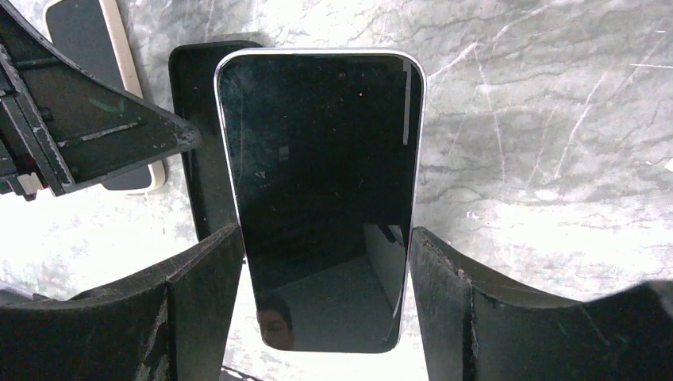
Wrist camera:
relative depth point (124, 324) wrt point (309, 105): -2.1 inches
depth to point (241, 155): 5.1 inches
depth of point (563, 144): 6.4 inches
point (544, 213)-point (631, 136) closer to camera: point (631, 136)
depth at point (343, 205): 5.4 inches
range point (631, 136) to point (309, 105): 5.6 inches
